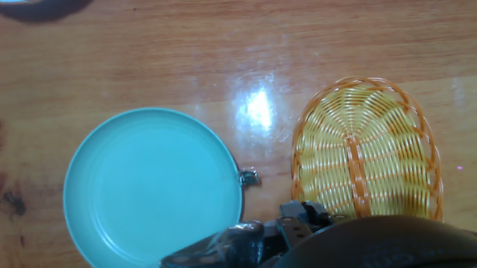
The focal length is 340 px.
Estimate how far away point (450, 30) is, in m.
0.38
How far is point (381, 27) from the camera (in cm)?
39.0
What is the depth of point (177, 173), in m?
0.39
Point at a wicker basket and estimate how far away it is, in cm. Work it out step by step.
Position in the image: (367, 161)
Edges: (293, 144), (436, 150)
Span in the image = √((436 - 293)² + (150 - 144)²) = 143 px
Real span ≈ 14.5 cm
Depth = focal length · real span / span in the image = 340 · 14.5 / 143 = 34.5 cm
